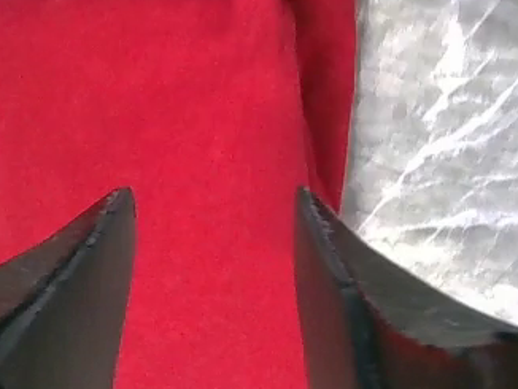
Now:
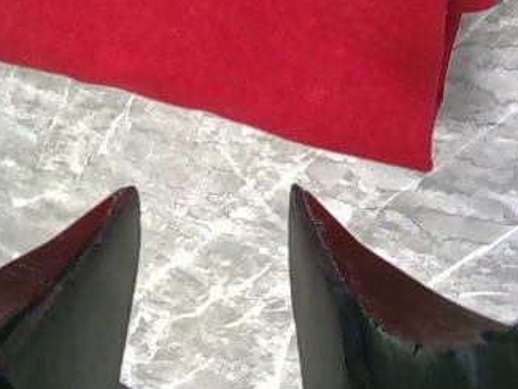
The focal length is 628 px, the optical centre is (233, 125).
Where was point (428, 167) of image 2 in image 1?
out of view
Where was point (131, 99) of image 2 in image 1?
hidden
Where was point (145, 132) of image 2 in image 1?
out of view
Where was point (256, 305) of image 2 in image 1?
out of view
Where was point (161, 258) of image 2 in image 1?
out of view
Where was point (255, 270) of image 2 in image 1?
out of view
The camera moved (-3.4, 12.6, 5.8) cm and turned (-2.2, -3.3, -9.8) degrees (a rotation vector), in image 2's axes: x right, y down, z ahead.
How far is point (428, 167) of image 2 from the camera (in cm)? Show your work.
In image 1: out of view, so can't triangulate
Depth by eye ≈ 22.2 cm
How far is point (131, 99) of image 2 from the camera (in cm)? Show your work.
In image 1: hidden, so can't triangulate
Depth by eye ≈ 29.4 cm
